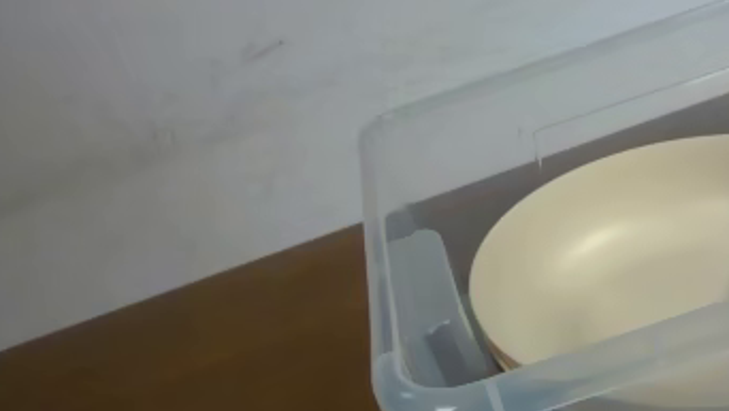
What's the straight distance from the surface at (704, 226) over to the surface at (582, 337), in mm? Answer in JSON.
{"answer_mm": 99}
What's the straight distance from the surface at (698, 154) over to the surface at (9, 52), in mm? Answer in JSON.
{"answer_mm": 513}
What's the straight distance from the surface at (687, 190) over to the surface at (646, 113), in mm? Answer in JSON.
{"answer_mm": 63}
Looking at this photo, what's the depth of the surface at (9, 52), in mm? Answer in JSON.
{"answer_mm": 584}
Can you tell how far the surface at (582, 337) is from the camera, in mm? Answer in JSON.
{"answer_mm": 329}
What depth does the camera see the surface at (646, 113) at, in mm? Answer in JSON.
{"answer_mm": 408}
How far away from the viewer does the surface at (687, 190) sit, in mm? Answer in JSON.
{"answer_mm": 366}
